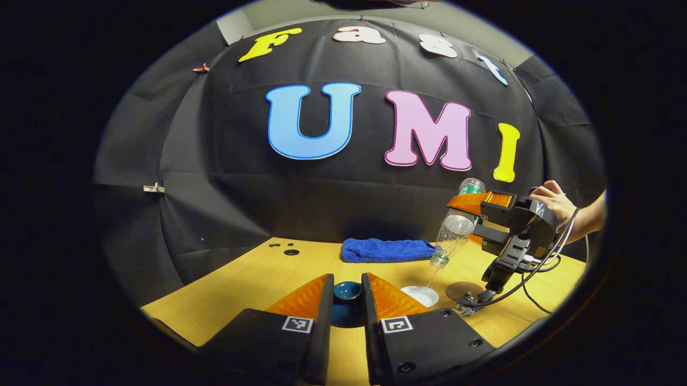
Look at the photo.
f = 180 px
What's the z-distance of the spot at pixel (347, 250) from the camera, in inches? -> Around 21.3 inches.
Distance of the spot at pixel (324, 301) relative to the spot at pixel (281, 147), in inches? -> Around 21.3 inches.
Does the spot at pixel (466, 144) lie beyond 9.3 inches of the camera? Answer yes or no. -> Yes.
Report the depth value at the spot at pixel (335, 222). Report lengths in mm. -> Around 633 millimeters.
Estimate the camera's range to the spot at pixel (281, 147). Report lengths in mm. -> Around 522 millimeters.
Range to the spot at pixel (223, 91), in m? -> Around 0.449 meters.
